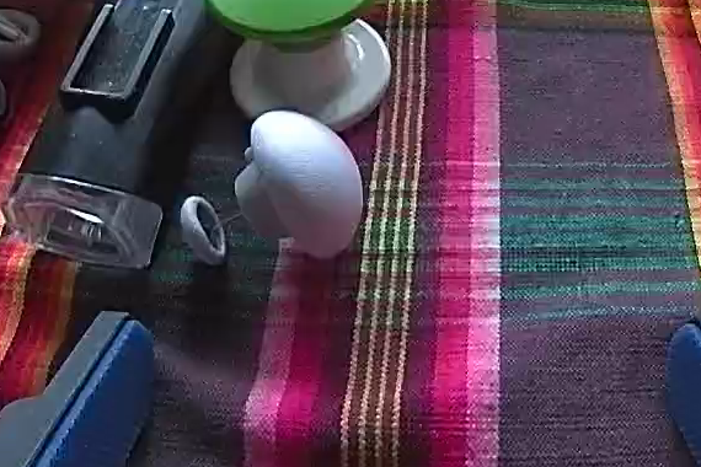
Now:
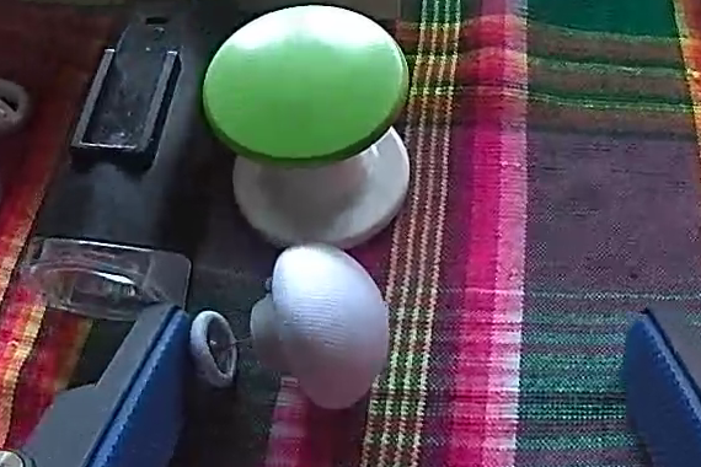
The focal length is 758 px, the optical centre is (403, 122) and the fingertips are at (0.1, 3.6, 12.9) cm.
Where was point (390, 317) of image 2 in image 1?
[377, 187]
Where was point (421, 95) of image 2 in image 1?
[398, 3]
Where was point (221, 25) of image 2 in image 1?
out of view
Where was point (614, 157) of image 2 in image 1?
[577, 50]
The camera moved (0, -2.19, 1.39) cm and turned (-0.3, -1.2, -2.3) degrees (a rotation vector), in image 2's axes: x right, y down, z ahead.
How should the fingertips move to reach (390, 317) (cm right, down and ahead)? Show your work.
Match in image 1: (377, 187)
Lens distortion: small
Corrected for the turn = (377, 187) rotated by (0.3, 1.2, 2.3) degrees = (390, 182)
Disparity in y = 182 − 317 = -135 px
Pixels from centre = 182 − 122 = 60 px
Depth = (focal length × move down − pixels from centre × move ahead) ÷ disparity = (758 × (-2.19) − 60 × 1.39) ÷ (-135) = (-1660.02 − 83.4) ÷ (-135) = -1743.42 ÷ (-135) = 12.9 cm
Right of the camera = (x − centre x) × depth ÷ focal length = (390 − 403) × 12.9 ÷ 758 = -0.2 cm
Down from the camera = (y − centre y) × depth ÷ focal length = (317 − 122) × 12.9 ÷ 758 = 3.3 cm
Offset = (right, down, depth) − fingertips = (-0.2, 3.3, 12.9) − (0.1, 3.6, 12.9) = (-0.3, -0.3, 0.0) cm
Between the fingers? yes
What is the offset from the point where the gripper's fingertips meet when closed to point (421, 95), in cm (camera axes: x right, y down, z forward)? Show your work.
Match in image 1: (398, 3)
Lens distortion: small
Corrected for the turn = (398, 3) rotated by (0.3, 1.2, 2.3) degrees = (419, -1)
Disparity in y = -1 − 95 = -96 px
Pixels from centre = -1 − 122 = -123 px
Depth = (focal length × move down − pixels from centre × move ahead) ÷ disparity = (758 × (-2.19) − (-123) × 1.39) ÷ (-96) = (-1660.02 − (-170.97)) ÷ (-96) = -1489.05 ÷ (-96) = 15.5 cm
Right of the camera = (x − centre x) × depth ÷ focal length = (421 − 403) × 15.5 ÷ 758 = 0.4 cm
Down from the camera = (y − centre y) × depth ÷ focal length = (95 − 122) × 15.5 ÷ 758 = -0.6 cm
Offset = (right, down, depth) − fingertips = (0.4, -0.6, 15.5) − (0.1, 3.6, 12.9) = (0.3, -4.2, 2.6) cm
Between the fingers? no
